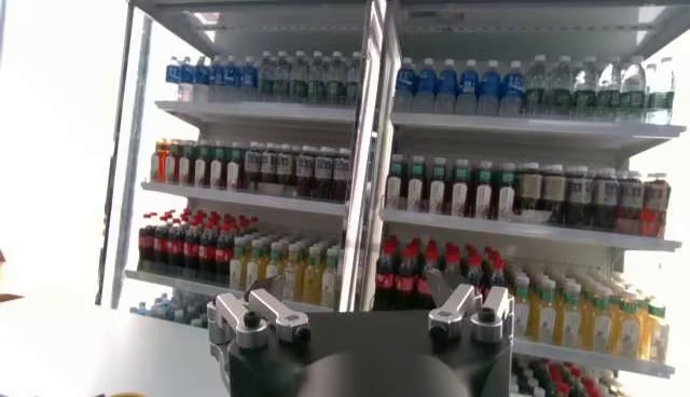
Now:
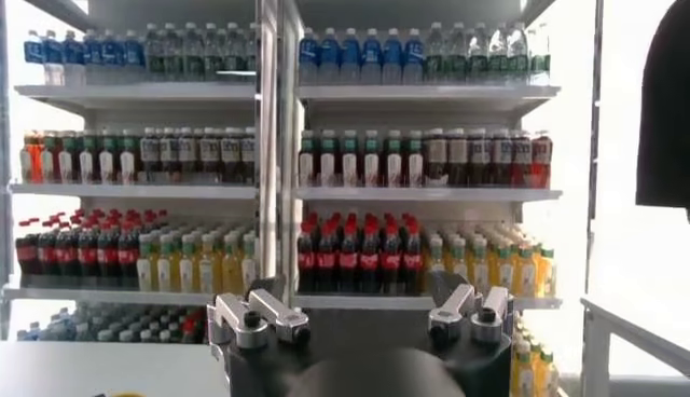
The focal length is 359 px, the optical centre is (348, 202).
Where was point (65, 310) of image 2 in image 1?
[165, 295]
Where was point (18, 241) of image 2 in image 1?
[141, 230]
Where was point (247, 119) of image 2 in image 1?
[343, 140]
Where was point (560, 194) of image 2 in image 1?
[677, 246]
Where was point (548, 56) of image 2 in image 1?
[670, 93]
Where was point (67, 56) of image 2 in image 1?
[196, 78]
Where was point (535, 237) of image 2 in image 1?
[640, 291]
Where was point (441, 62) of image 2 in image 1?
[542, 95]
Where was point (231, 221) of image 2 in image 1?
[316, 235]
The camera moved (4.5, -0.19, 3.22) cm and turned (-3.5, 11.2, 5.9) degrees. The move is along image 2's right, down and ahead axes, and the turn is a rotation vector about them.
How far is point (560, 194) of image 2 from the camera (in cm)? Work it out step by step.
Match in image 1: (677, 246)
Lens distortion: small
Corrected for the turn = (677, 246) rotated by (3.5, -11.2, -5.9) degrees = (567, 193)
Parallax in x = 567 − 560 = 7 px, too small to triangulate
Depth ≈ 115.8 cm
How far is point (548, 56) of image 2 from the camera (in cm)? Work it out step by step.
Match in image 1: (670, 93)
Lens distortion: small
Corrected for the turn = (670, 93) rotated by (3.5, -11.2, -5.9) degrees = (554, 59)
Parallax in x = 554 − 548 = 6 px, too small to triangulate
Depth ≈ 119.1 cm
